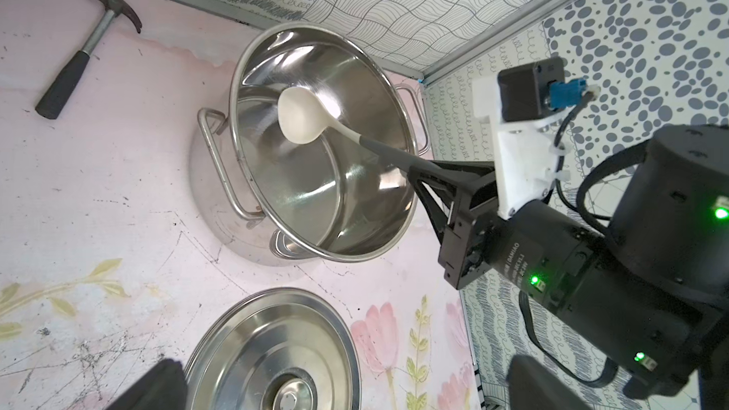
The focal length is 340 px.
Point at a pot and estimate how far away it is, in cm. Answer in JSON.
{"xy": [307, 201], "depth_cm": 53.4}
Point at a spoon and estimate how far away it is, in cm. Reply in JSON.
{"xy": [303, 115], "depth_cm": 47.6}
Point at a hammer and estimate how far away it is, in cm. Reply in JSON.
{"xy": [55, 98], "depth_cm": 35.5}
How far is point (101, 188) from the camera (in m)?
0.37
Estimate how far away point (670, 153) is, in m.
0.15
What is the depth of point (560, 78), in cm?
20.3
